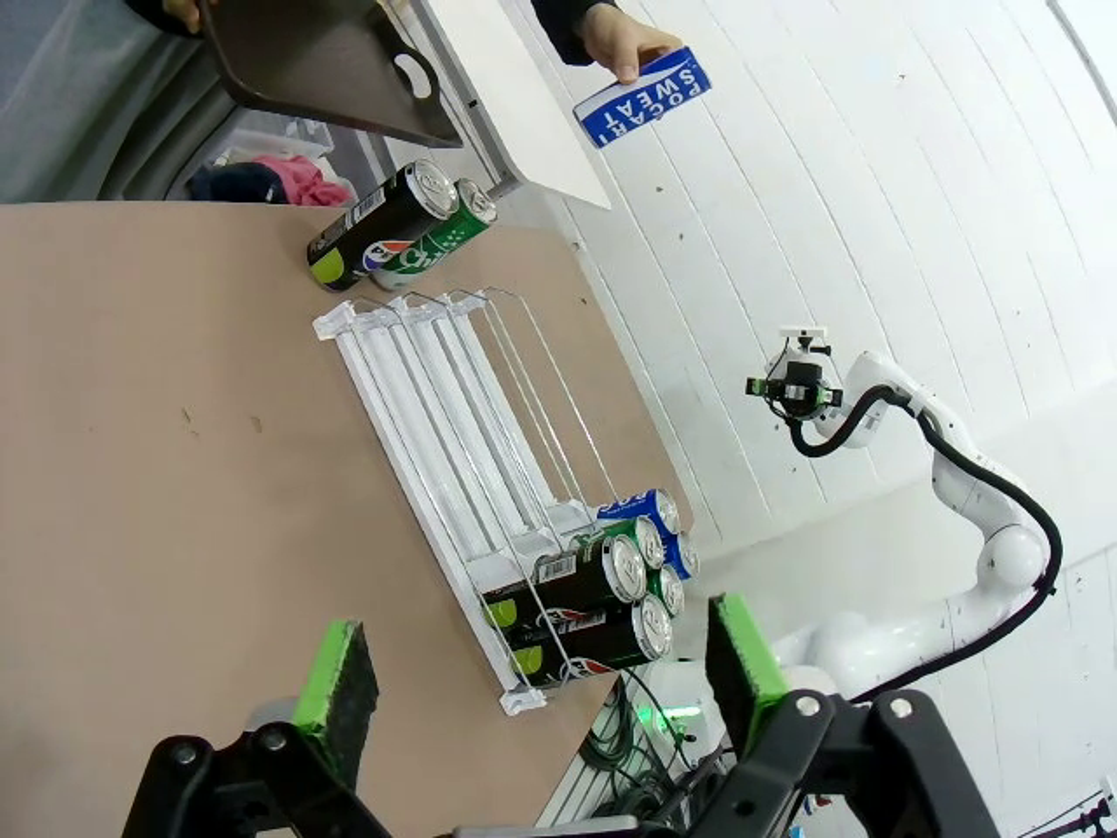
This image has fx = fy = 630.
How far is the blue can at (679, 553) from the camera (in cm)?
64.4
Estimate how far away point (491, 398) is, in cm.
67.8
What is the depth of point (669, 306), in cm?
206.5
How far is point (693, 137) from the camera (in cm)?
189.3
